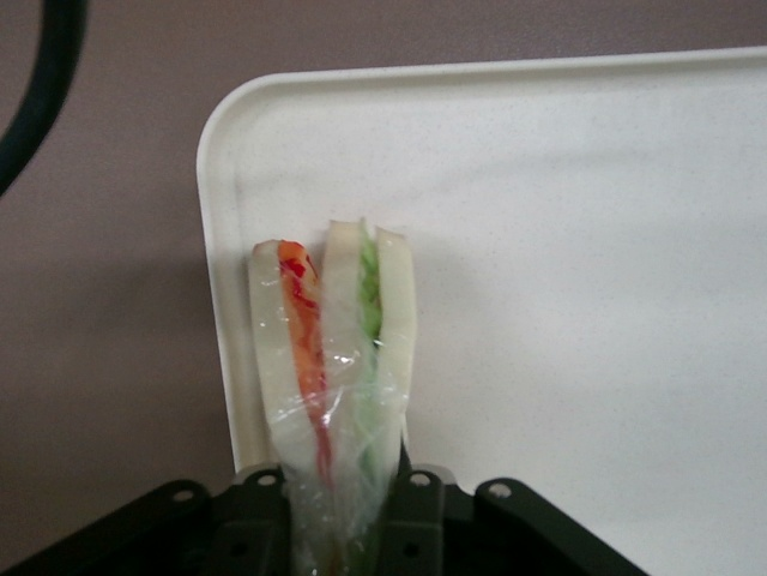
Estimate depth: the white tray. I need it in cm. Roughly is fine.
18
